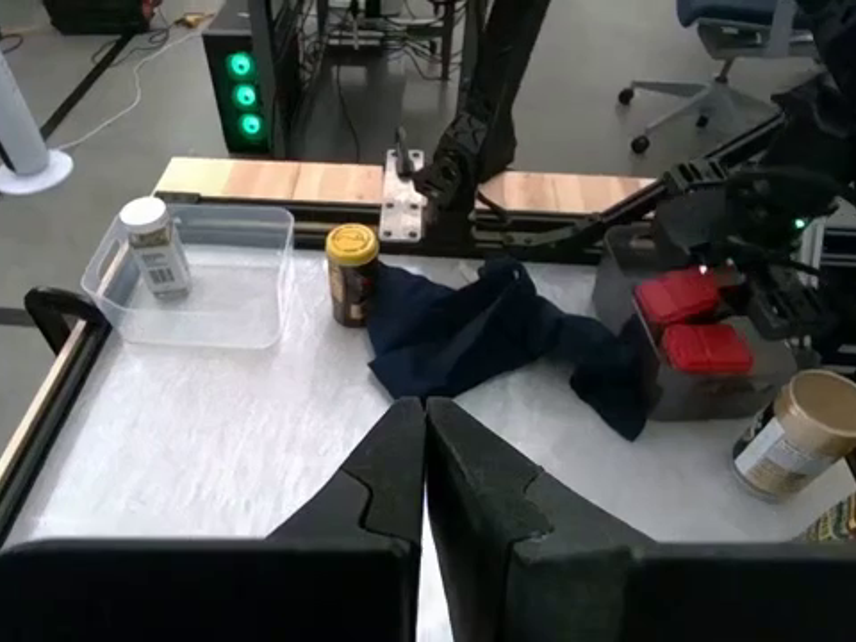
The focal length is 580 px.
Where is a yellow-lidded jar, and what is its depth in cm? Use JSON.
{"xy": [353, 241], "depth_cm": 55.5}
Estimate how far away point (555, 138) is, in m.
2.32
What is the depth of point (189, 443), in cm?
53.4
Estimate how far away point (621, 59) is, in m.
2.74
